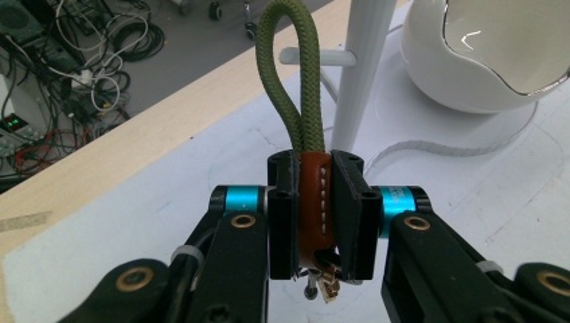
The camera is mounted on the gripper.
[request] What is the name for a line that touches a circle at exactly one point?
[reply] A line that touches a circle at exactly one point is called a tangent.
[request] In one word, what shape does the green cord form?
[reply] Loop
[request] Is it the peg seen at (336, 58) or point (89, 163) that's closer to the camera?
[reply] peg seen at (336, 58)
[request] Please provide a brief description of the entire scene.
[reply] A black gripper with bright blue cylindrical parts holds a brown leather piece attached to a green cord loop above a pale work surface. A white stand and a glossy white ceramic vessel are on the surface beyond it. Tangled cables and electronic equipment are visible in the background at the upper left.
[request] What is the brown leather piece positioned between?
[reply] The brown leather piece is between the two black jaws of the gripper.
